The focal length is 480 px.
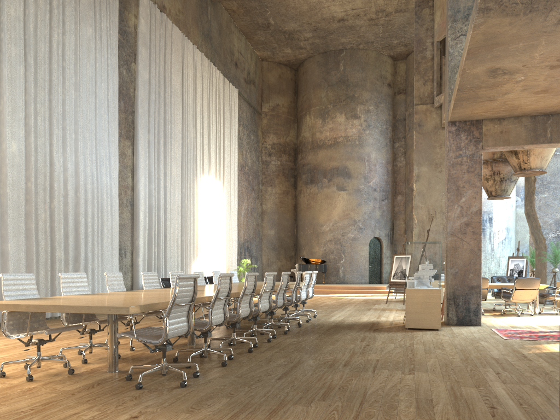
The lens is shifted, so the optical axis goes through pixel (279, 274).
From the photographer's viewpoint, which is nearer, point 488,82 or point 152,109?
point 488,82

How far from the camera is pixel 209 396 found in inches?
159

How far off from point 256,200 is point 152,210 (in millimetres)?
10242

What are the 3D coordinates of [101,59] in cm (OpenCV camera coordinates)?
(-424, -514, 1145)

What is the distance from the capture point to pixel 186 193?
1575 centimetres

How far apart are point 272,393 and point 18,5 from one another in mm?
9228

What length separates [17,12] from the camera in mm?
9040

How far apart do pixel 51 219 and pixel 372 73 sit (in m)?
18.1

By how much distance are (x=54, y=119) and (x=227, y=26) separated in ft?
40.4

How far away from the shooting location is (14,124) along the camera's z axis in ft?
29.5

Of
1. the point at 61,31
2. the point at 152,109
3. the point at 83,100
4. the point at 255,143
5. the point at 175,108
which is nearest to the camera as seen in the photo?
the point at 61,31

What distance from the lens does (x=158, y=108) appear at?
14097mm

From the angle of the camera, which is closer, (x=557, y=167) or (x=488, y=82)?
(x=488, y=82)

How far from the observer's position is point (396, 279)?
14.6m

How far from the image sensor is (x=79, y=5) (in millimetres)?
10683

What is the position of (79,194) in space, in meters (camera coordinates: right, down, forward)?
(-4.44, -1.77, 10.62)

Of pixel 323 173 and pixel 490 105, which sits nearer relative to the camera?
pixel 490 105

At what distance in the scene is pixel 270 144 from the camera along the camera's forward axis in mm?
24433

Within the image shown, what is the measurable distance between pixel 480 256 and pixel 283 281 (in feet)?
12.8

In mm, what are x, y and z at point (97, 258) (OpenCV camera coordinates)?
(-4319, -379, 11348)

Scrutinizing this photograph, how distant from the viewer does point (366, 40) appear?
22.0 metres

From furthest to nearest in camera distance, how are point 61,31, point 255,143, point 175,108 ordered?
1. point 255,143
2. point 175,108
3. point 61,31

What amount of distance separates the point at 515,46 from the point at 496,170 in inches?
470
